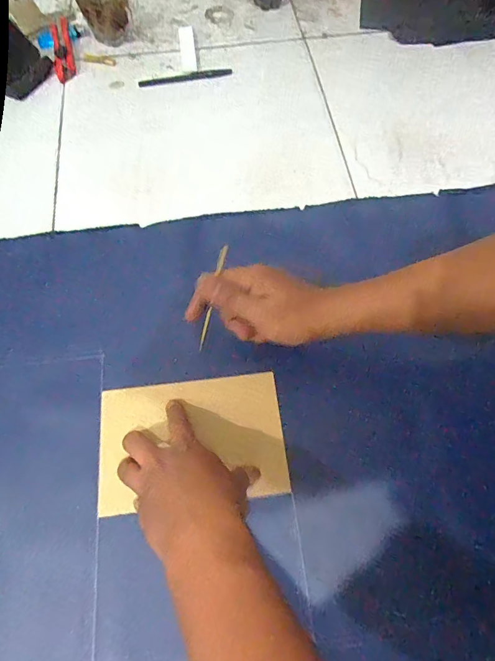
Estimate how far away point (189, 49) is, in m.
0.637
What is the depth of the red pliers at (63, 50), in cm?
62.9
